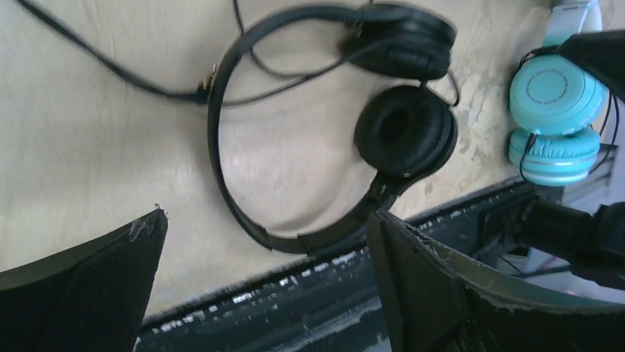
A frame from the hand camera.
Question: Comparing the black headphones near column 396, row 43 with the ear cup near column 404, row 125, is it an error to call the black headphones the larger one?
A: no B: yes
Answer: A

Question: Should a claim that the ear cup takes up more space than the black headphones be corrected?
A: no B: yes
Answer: B

